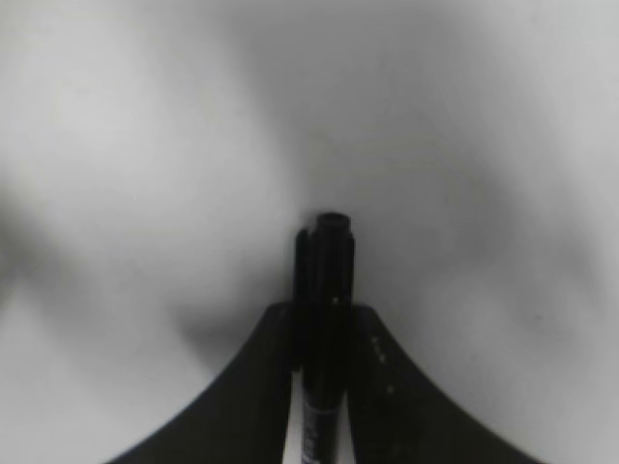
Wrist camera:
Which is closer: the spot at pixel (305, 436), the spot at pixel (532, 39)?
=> spot at pixel (532, 39)
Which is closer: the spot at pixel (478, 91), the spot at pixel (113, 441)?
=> spot at pixel (478, 91)
